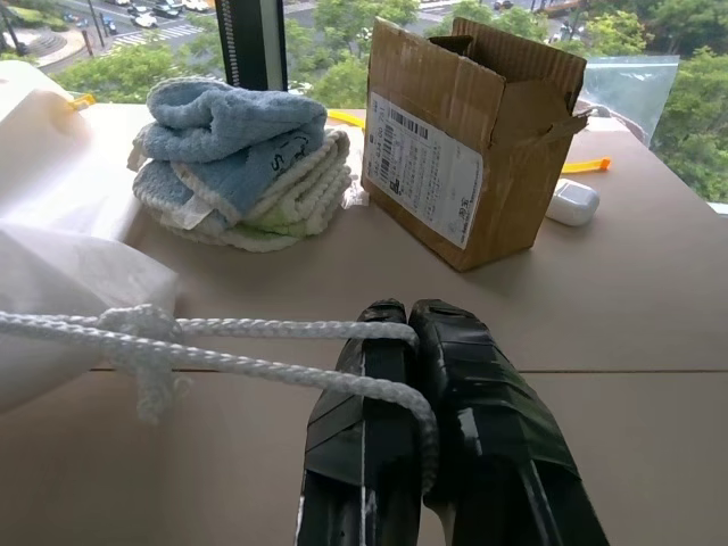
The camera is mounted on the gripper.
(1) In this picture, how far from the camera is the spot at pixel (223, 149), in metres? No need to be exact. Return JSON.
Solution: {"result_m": 0.30}
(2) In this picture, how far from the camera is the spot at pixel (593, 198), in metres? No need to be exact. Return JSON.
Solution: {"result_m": 0.35}
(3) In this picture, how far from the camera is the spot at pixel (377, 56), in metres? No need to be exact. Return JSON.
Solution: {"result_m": 0.32}
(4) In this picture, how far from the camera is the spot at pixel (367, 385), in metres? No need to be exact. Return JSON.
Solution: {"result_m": 0.06}
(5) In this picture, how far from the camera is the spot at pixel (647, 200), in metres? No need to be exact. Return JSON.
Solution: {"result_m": 0.37}
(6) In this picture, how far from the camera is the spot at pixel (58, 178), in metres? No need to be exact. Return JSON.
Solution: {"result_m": 0.36}
